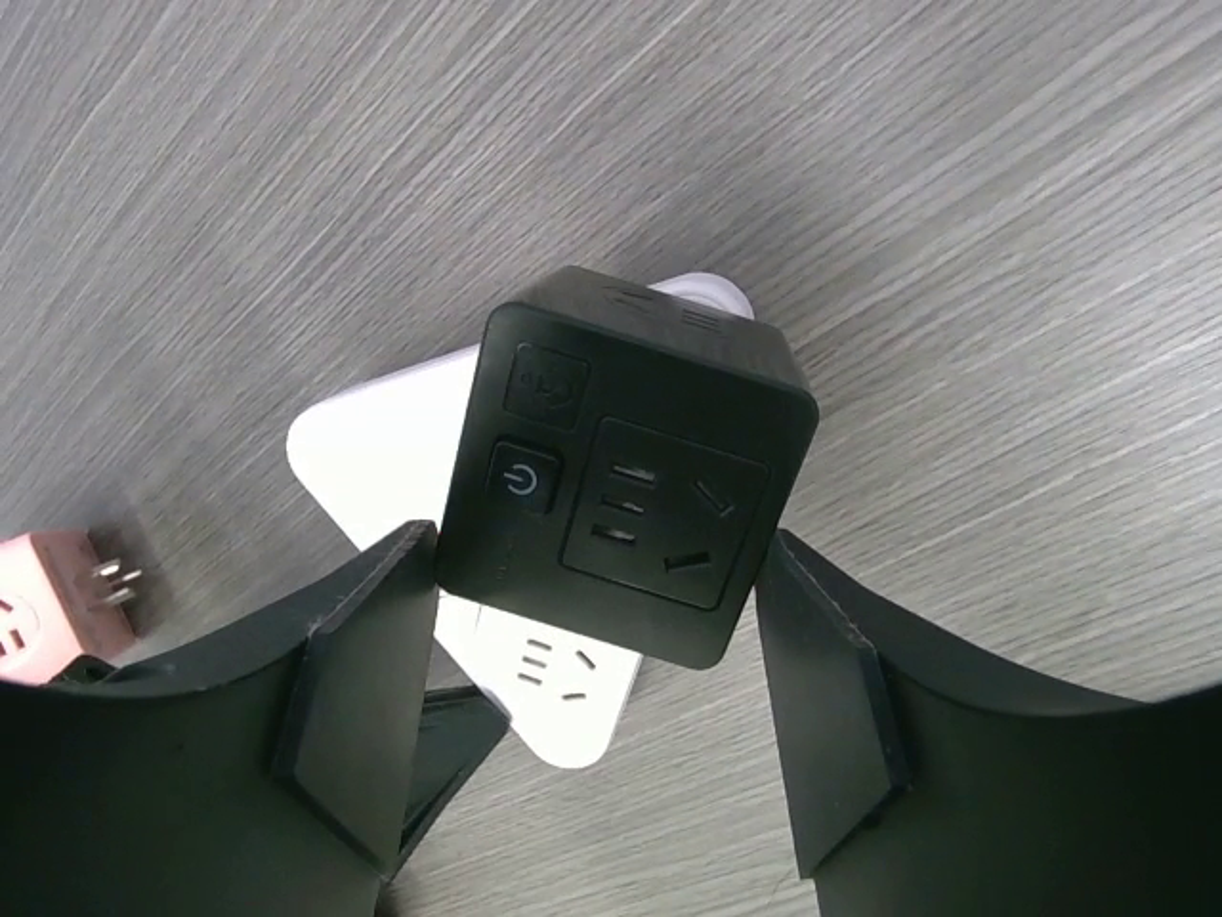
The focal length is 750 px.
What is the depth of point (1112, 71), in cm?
16.6
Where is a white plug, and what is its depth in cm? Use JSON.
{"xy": [375, 447], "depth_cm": 20.6}
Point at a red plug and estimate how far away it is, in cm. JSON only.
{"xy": [62, 597], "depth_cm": 28.8}
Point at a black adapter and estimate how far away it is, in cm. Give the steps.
Position in the image: (638, 430)
Endpoints: (466, 416), (779, 511)
Apparent size = √((779 − 466)² + (511 − 416)²) = 327 px
Physical size ≈ 5.7 cm
Distance = focal length × physical size / apparent size = 750 × 5.7 / 327 = 13.1 cm
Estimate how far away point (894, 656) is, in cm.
8.4
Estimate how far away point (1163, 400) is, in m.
0.176
